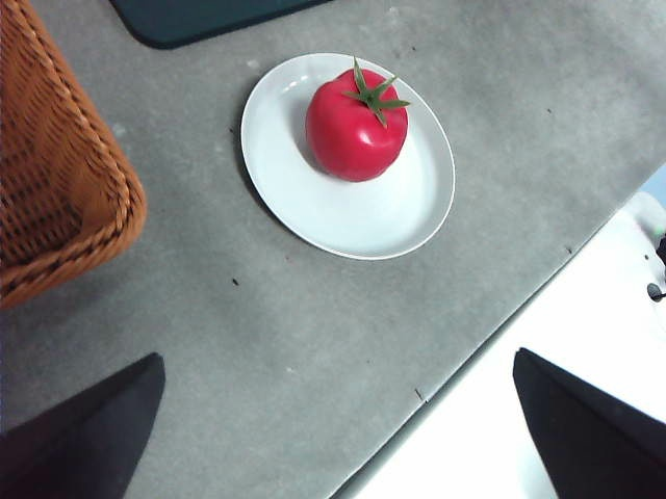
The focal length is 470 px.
1. Determine whether the red tomato is narrower than 5in. Reply YES or NO.
YES
2. Compute the depth of the white plate in camera coordinates.
15.5in
3. How far off is the wicker basket from whoever took this picture?
11.9in
